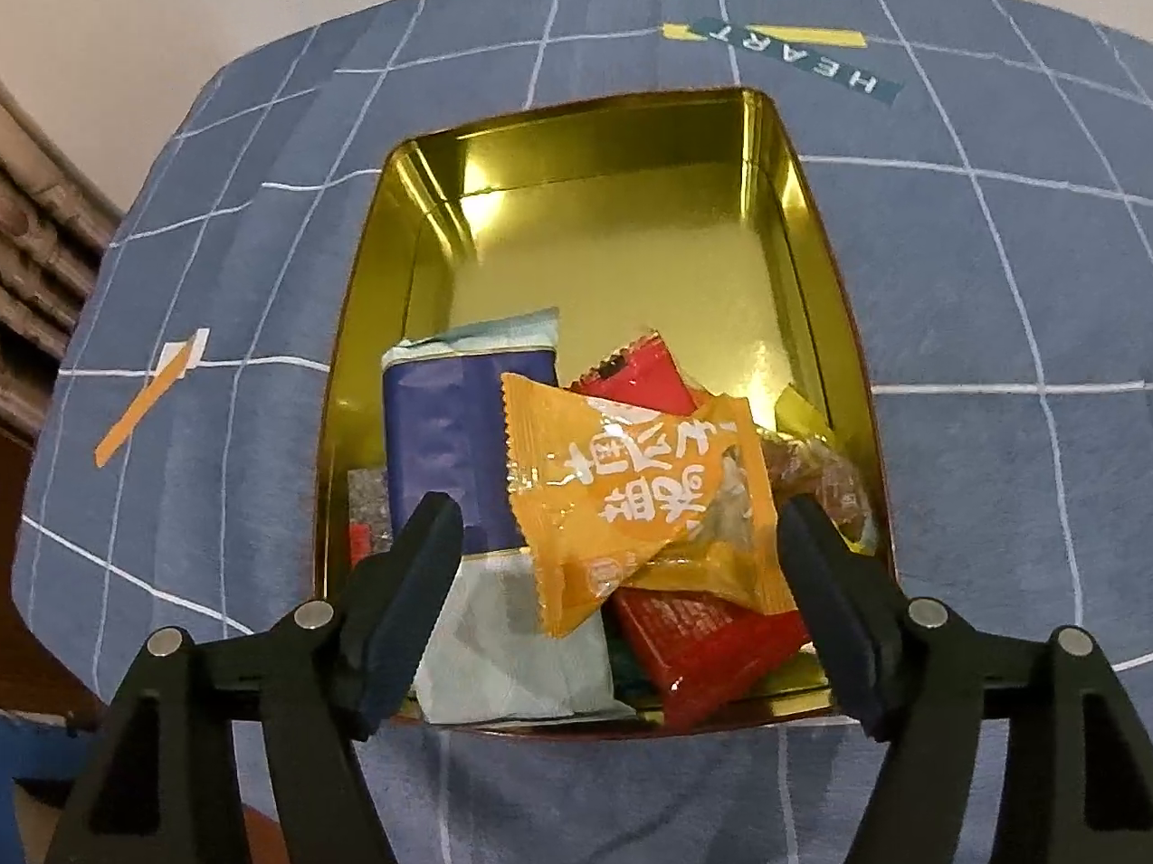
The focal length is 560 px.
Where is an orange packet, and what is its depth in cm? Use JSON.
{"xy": [609, 483], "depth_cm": 13.7}
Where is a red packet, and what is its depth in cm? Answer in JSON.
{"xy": [700, 646], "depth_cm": 13.4}
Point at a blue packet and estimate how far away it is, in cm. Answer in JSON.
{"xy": [443, 405], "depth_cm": 15.5}
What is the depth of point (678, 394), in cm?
17.5
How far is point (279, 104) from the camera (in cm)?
36.7
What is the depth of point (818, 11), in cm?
32.4
